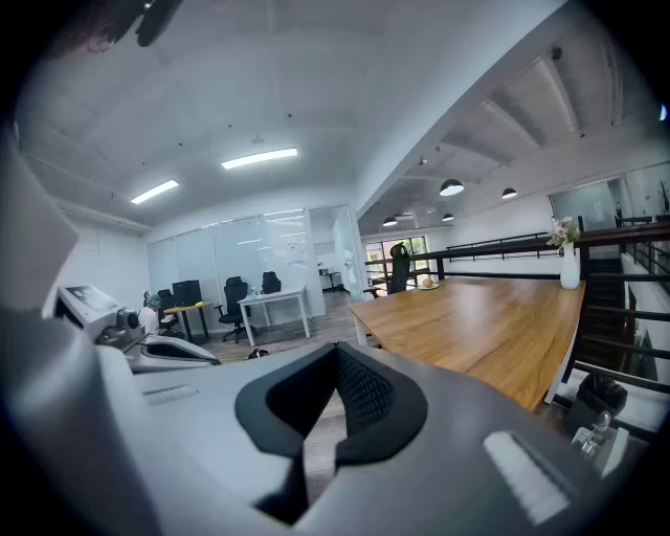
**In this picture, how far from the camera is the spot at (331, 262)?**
Approximately 5.99 meters.

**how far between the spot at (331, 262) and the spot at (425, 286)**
roughly 5.01 meters

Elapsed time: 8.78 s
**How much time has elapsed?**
The elapsed time is 8.78 seconds.

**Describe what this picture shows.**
A wide-angle view of a bright office with a wooden table, a vase of flowers, black office chairs, desks, glass walls and black railings, with grey and black equipment in the foreground.

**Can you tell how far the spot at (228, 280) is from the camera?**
Around 2.82 meters.

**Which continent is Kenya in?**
Kenya is in Africa.

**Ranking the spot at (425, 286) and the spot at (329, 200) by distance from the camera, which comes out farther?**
My answer is the spot at (329, 200).

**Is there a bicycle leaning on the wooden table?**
No, there is no bicycle leaning on the table.

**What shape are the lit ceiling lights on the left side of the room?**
Long, thin rectangles

